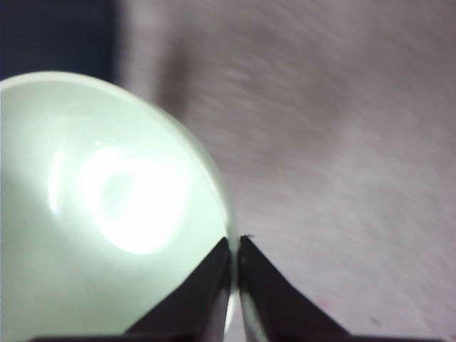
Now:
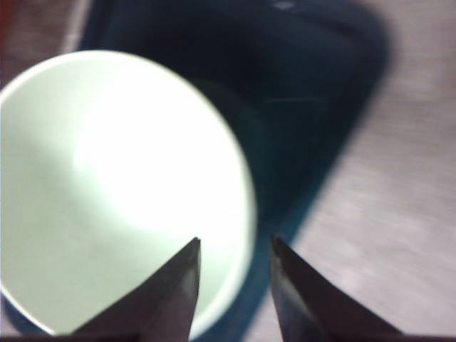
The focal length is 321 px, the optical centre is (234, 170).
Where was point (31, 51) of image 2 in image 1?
out of view
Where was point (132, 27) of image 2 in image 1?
out of view
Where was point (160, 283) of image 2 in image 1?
on the gripper
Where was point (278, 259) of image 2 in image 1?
on the gripper
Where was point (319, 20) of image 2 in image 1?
out of view
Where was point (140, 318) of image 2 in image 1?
on the gripper
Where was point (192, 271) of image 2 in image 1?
on the gripper
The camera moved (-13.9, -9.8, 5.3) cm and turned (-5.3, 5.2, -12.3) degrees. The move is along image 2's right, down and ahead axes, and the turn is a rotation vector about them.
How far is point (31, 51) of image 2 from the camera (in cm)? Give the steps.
Same point in image 1: out of view, so can't triangulate
Depth by eye ≈ 19.2 cm
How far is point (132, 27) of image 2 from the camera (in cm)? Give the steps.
Same point in image 1: out of view, so can't triangulate
Depth by eye ≈ 17.8 cm
